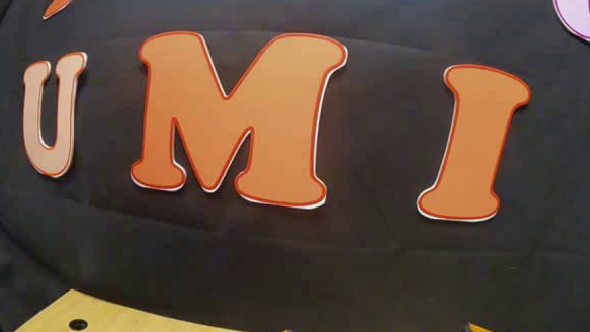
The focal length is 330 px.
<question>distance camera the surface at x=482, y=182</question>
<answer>Estimated at 48.0 cm.</answer>
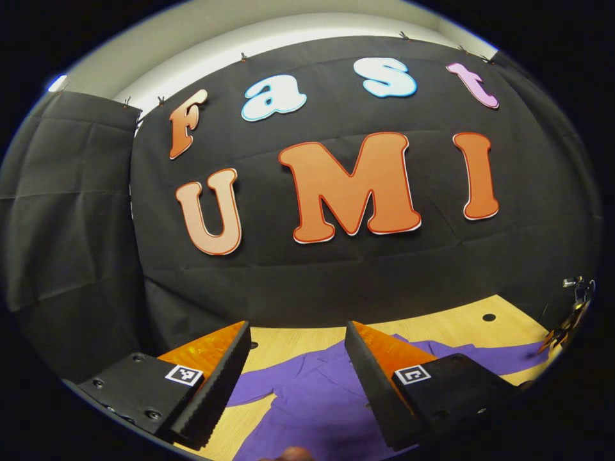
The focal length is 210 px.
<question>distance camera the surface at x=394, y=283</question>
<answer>Estimated at 61.6 cm.</answer>
